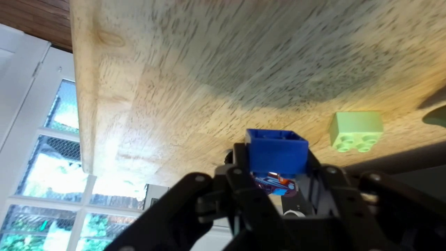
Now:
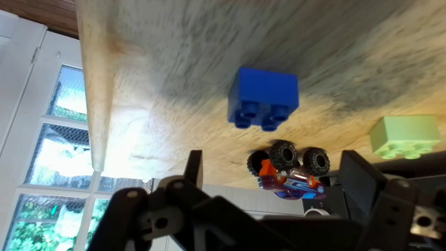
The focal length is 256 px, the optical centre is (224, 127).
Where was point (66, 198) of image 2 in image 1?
[57, 215]
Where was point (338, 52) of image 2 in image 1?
[280, 47]
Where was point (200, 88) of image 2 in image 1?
[173, 80]
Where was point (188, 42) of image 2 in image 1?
[158, 34]
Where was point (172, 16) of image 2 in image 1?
[143, 11]
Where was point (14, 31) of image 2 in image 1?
[19, 46]
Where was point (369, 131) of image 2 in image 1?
[328, 128]
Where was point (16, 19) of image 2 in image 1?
[21, 35]
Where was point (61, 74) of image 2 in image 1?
[61, 88]
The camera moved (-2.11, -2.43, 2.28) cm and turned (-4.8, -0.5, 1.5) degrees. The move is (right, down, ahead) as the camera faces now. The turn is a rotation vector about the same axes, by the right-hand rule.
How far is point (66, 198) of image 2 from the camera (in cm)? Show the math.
Match in image 1: (57, 215)
Lens distortion: small
With the camera's turn undone = (57, 215) rotated by (4.8, 0.5, -1.5) degrees = (66, 195)
Disparity in y = 195 - 198 = -3 px, too small to triangulate
Depth ≈ 139.4 cm
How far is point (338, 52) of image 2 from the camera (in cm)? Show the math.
Match in image 1: (280, 47)
Lens distortion: small
With the camera's turn undone = (280, 47) rotated by (4.8, 0.5, -1.5) degrees = (282, 21)
Disparity in x = 282 - 338 = -56 px
Pixels from centre = 282 - 224 = 58 px
Depth = (focal length · move right - pixels from centre · move ahead) / disparity = (256 · (-2.11) - 58 · 2.28) / (-56) = (-540.16 - 132.24) / (-56) = -672.4 / (-56) = 12.0 cm
